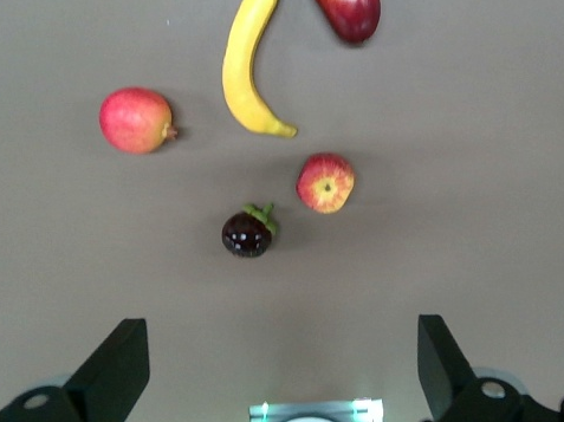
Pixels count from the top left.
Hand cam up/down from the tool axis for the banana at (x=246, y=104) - up
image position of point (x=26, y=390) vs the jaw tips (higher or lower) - lower
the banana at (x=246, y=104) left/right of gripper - left
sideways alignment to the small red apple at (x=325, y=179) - right 2.2 cm
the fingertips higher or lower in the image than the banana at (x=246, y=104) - lower
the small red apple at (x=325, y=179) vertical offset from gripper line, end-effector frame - up 0.2 cm
